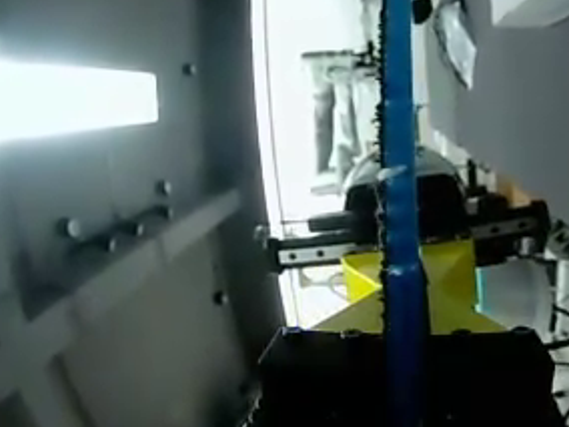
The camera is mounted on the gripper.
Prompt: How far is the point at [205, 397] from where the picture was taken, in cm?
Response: 456.5

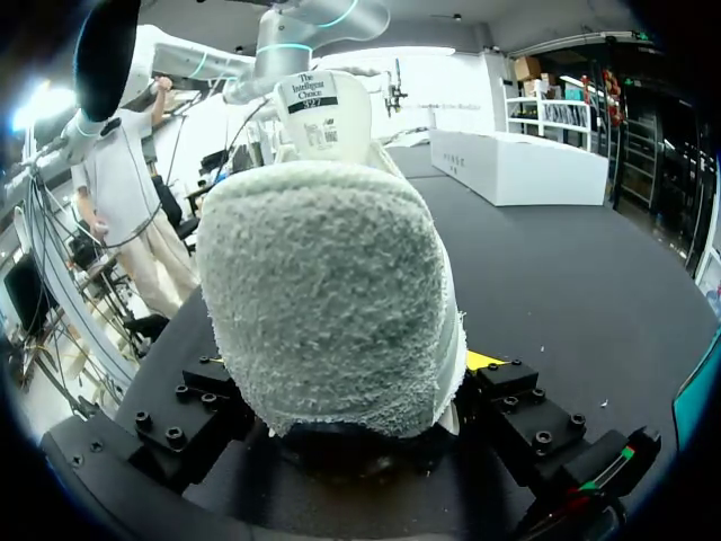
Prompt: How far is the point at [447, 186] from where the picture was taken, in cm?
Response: 41.6

